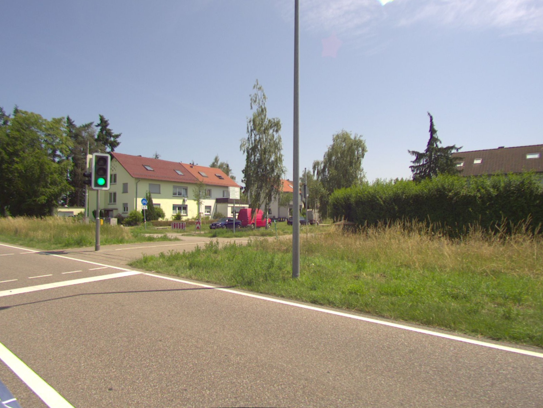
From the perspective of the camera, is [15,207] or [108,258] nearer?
[108,258]

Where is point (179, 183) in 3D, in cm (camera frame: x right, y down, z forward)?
(-1395, -305, 5039)

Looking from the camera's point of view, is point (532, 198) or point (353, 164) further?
point (353, 164)

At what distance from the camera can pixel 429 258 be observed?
8407 millimetres

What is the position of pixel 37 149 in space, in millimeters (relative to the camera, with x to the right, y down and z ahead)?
(-37664, -8616, 52307)

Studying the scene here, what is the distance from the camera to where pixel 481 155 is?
44559 mm

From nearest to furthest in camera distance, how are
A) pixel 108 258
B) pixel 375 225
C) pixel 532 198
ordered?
pixel 108 258
pixel 532 198
pixel 375 225

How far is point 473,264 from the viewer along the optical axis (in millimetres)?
7798

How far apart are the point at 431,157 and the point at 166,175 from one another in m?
35.5

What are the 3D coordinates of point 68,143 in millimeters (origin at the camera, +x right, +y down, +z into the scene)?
(-36630, -10623, 58833)

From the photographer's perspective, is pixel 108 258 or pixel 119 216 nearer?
pixel 108 258

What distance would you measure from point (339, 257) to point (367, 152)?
106ft

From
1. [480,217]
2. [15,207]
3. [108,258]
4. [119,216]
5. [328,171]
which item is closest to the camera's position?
[108,258]

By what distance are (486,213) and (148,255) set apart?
46.6ft

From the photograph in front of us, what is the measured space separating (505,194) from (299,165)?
40.3 feet

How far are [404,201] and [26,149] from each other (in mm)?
56328

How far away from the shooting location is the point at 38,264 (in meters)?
9.97

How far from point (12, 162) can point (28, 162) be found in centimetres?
564

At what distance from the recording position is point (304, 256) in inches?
422

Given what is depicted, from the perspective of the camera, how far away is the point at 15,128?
5147 cm

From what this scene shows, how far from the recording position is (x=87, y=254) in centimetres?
1243

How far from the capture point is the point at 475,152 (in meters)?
45.8

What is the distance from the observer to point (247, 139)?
26927mm
